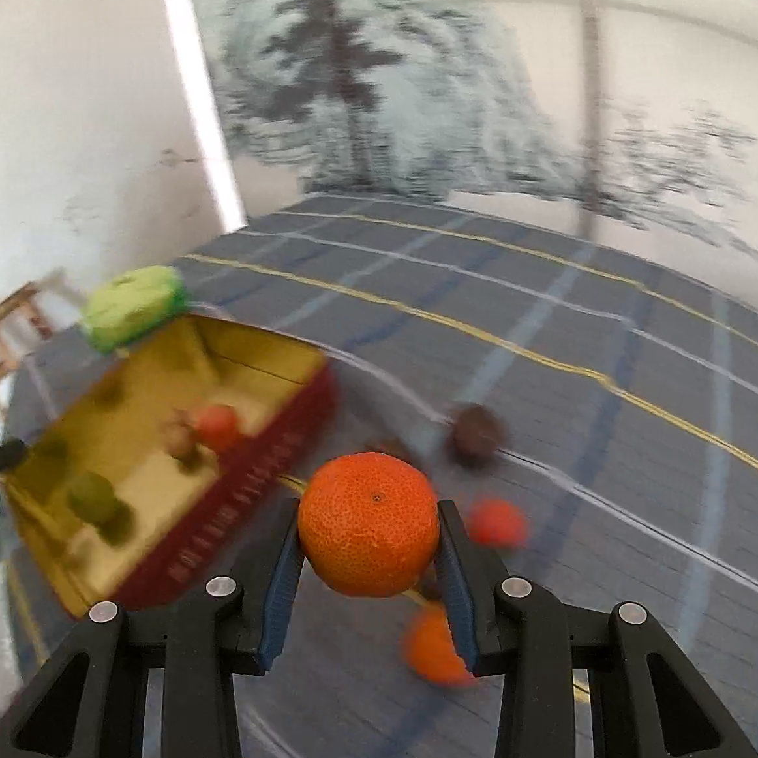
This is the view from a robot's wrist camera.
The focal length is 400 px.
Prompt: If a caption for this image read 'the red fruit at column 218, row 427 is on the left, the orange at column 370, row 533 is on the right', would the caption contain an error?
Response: no

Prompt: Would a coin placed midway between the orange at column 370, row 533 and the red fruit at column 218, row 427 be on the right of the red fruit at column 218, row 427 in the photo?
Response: yes

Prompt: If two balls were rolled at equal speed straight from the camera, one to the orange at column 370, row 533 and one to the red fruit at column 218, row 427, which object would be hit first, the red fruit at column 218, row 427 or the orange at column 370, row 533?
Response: the orange

